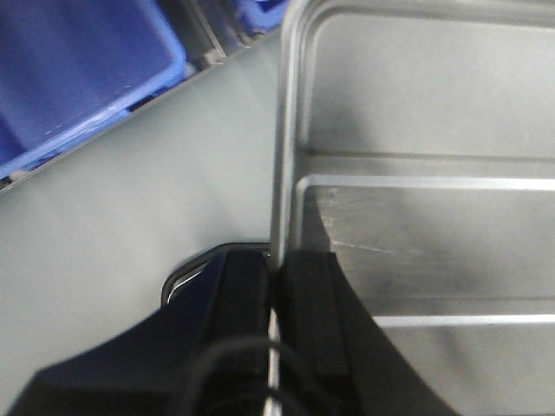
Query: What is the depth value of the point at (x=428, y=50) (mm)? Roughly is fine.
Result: It's roughly 113 millimeters from the lens.
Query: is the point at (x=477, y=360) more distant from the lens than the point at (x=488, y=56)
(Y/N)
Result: Y
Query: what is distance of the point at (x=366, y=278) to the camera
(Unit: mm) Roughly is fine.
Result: Close to 128 millimeters.
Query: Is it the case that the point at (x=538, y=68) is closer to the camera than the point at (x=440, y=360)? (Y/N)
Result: Y
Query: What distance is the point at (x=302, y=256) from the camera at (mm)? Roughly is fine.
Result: The point at (x=302, y=256) sits about 104 millimeters away.
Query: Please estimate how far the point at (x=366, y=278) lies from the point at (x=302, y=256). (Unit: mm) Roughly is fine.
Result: It's about 34 millimeters.
